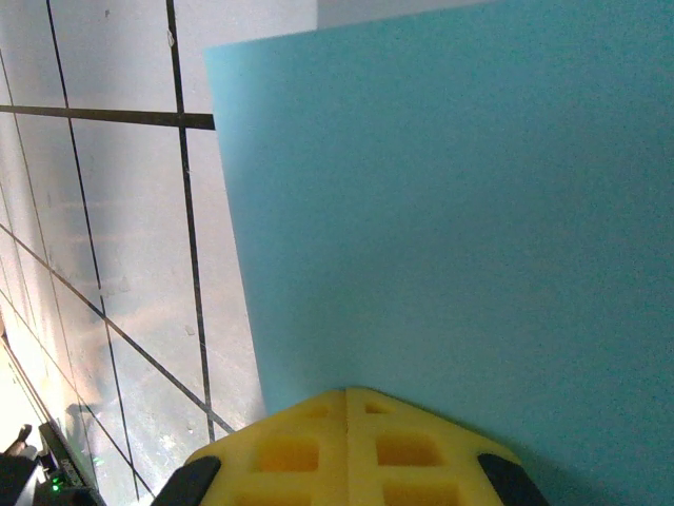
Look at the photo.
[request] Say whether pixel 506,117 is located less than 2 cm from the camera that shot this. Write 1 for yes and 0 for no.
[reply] 0
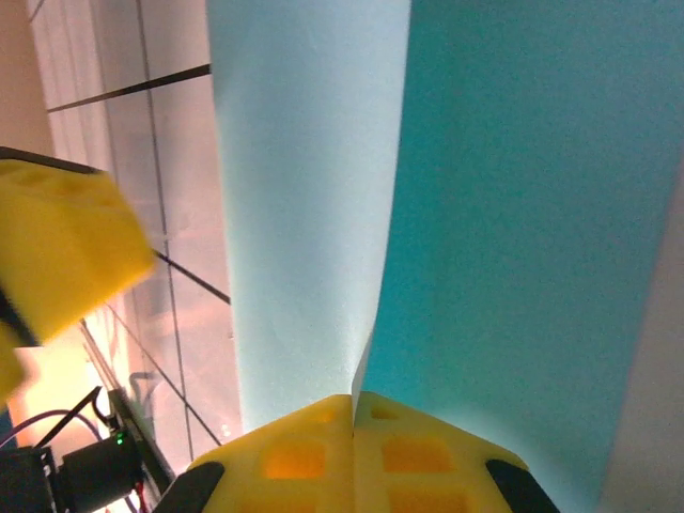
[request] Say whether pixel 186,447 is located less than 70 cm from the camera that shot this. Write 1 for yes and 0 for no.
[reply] 1
